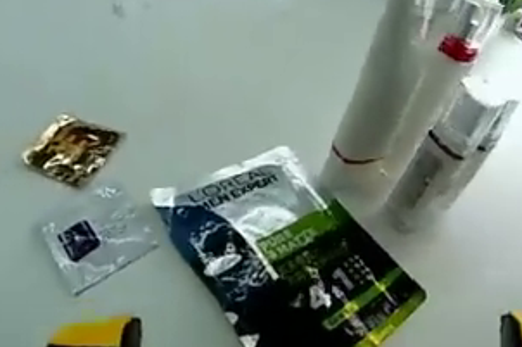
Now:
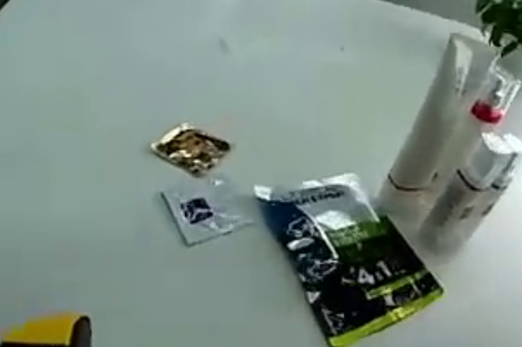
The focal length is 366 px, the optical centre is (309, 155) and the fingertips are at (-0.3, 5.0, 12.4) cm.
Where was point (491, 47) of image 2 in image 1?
out of view
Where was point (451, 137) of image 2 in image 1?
[417, 86]
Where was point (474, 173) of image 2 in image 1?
[454, 135]
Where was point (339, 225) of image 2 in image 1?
[274, 226]
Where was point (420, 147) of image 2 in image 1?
[374, 103]
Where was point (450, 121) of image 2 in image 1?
[413, 65]
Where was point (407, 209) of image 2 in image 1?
[361, 187]
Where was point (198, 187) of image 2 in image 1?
[81, 205]
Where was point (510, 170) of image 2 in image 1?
[499, 124]
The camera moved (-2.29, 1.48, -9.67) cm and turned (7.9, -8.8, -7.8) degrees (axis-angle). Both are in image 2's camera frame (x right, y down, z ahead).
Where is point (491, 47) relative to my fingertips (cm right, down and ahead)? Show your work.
Same point in image 1: out of view, so can't triangulate
Depth ≈ 27.7 cm
Right of the camera ≈ 15.7 cm
Down from the camera ≈ -9.3 cm
From the fingertips = (right, down, depth) − fingertips = (15.7, -9.3, 27.7) − (-0.3, 5.0, 12.4) = (16.0, -14.3, 15.3) cm
Between the fingers? no
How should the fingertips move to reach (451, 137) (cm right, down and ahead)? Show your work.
Same point in image 1: (417, 86)
Lens distortion: too large to triangulate
Depth ≈ 31.7 cm
Right of the camera ≈ 13.0 cm
Down from the camera ≈ -1.7 cm
From the fingertips = (right, down, depth) − fingertips = (13.0, -1.7, 31.7) − (-0.3, 5.0, 12.4) = (13.3, -6.7, 19.3) cm
Between the fingers? no
